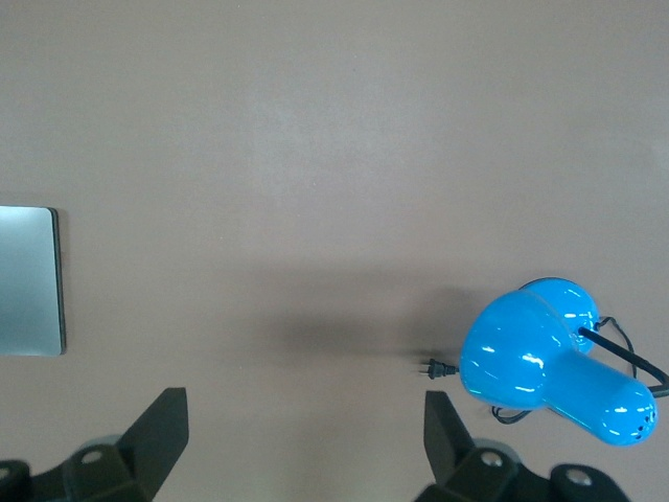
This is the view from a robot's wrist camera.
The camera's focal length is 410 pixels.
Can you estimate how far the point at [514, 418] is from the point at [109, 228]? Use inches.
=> 26 inches
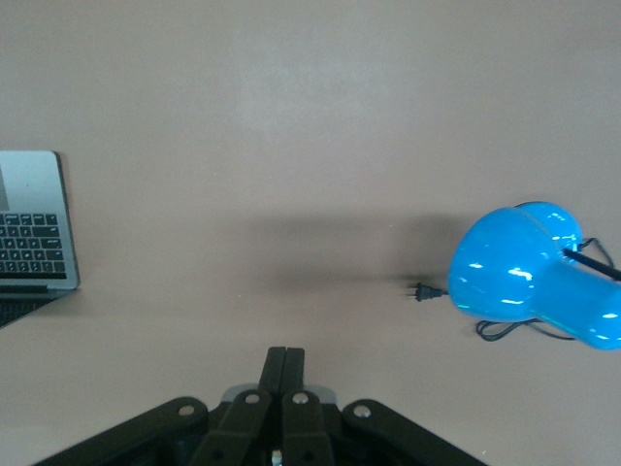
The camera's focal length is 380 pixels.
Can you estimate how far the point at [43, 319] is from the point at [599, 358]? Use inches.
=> 36 inches
